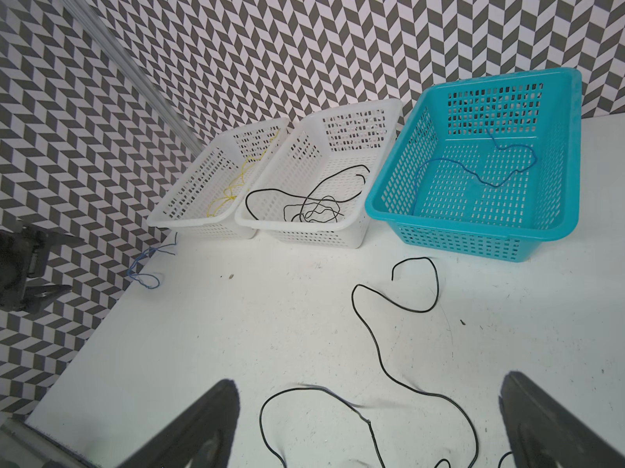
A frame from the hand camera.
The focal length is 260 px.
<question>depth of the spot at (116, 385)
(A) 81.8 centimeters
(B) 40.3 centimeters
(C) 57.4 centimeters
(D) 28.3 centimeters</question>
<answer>(C)</answer>
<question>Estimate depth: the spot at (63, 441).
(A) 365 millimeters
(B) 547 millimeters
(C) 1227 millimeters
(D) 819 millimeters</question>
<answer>(B)</answer>
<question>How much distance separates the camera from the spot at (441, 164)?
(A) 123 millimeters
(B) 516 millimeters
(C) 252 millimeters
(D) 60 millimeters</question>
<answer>(B)</answer>
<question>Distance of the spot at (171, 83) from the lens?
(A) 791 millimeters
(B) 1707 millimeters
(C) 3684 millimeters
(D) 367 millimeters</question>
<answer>(A)</answer>
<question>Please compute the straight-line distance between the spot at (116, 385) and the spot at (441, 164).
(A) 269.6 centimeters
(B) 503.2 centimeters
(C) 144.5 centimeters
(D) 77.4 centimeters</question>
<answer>(D)</answer>
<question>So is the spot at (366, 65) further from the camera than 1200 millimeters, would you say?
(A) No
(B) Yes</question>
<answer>(A)</answer>
